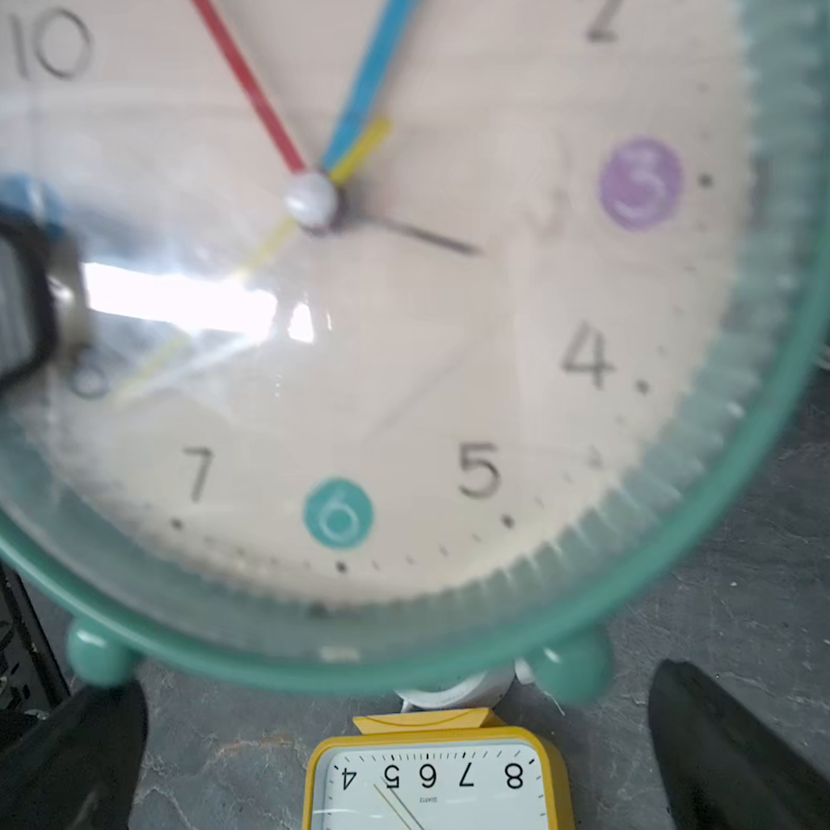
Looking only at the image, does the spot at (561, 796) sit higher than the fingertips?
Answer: No.
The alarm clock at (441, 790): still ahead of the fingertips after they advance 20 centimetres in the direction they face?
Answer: No.
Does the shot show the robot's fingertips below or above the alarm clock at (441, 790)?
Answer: The robot's fingertips appear above the alarm clock at (441, 790) in the shot.
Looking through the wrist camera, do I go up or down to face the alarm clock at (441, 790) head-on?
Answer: Should be down.
